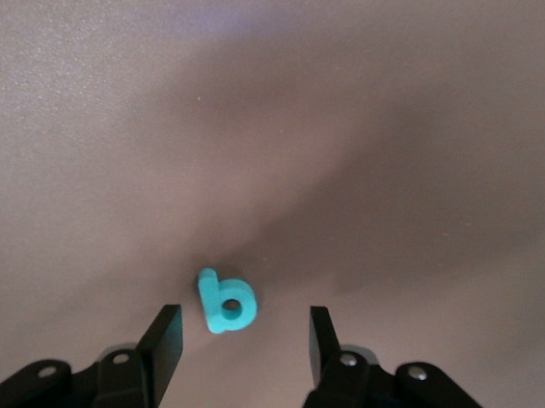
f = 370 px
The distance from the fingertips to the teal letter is 0.8 inches.
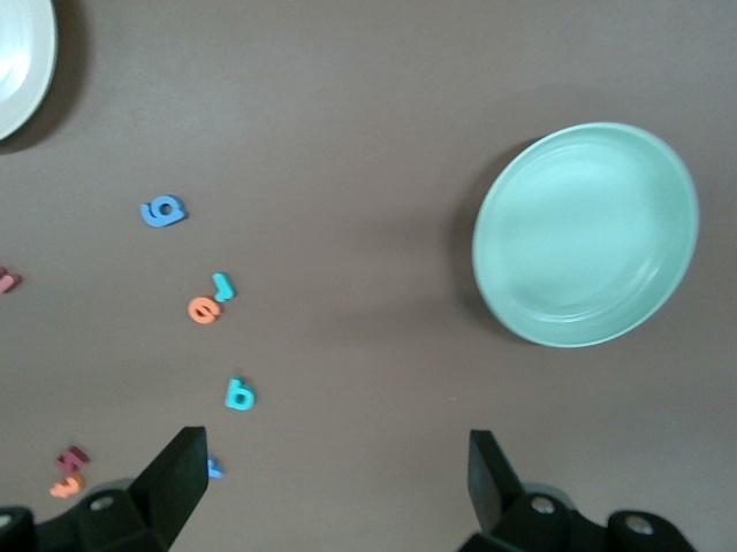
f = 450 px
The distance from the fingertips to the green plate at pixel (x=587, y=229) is 13.2 inches.
